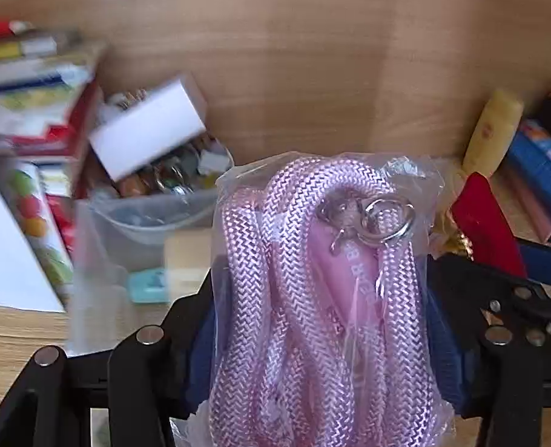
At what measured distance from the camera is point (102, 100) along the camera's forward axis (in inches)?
9.19

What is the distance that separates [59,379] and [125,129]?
0.17 meters

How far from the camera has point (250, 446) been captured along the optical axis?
0.296ft

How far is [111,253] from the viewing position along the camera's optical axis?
0.755 feet

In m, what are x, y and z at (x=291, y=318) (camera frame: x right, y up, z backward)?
(0.004, -0.029, -0.110)

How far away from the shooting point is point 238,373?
0.326 ft

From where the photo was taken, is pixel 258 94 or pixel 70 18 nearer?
pixel 70 18

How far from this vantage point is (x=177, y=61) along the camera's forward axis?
0.837ft

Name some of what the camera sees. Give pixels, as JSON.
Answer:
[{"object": "bagged pink rope", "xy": [325, 322]}]

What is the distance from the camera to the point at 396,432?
0.09 metres

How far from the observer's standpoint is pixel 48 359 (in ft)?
0.25

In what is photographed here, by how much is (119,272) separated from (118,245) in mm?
20

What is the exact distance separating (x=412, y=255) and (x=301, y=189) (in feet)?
0.14

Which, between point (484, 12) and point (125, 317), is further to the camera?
point (484, 12)

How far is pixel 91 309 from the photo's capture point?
0.569 feet

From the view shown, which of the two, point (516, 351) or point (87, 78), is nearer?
point (516, 351)

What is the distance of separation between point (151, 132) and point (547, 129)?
0.39 meters

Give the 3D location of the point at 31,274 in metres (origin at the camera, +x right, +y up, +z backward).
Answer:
(-0.156, -0.038, -0.200)
